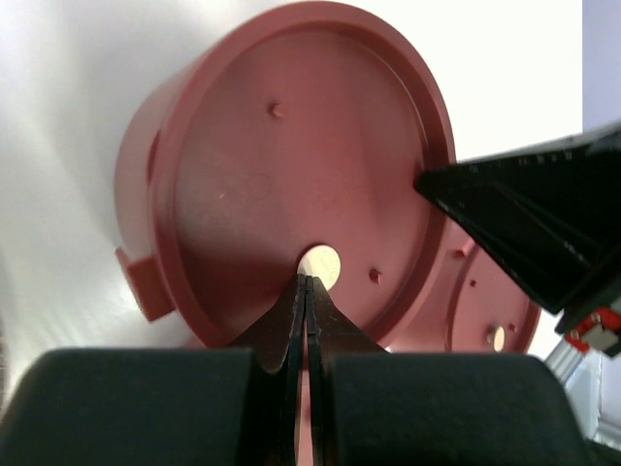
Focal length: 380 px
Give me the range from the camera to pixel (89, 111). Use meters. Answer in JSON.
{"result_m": 0.176}

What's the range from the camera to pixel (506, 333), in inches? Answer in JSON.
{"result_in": 13.0}

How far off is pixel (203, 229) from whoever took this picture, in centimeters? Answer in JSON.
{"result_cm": 12.4}

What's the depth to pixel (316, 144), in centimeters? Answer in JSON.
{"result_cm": 14.4}

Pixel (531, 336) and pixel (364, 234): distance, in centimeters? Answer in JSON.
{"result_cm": 27.0}

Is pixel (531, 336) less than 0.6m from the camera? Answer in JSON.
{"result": true}

